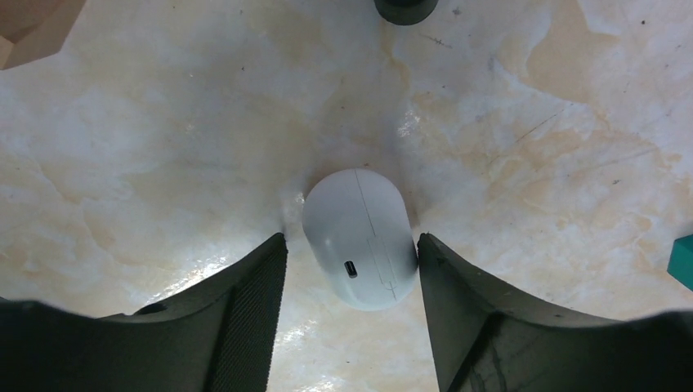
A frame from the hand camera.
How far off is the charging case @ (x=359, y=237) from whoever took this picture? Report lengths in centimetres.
Depth: 12.7 cm.
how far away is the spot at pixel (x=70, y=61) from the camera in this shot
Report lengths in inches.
4.3 in or so.
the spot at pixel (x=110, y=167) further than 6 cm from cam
yes
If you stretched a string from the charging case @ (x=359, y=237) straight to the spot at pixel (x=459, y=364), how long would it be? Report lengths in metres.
That's roughly 0.052 m.
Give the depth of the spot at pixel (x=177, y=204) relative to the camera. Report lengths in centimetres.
The depth is 13.9 cm.
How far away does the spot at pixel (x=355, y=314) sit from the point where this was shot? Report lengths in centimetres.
Roughly 18.4 cm.
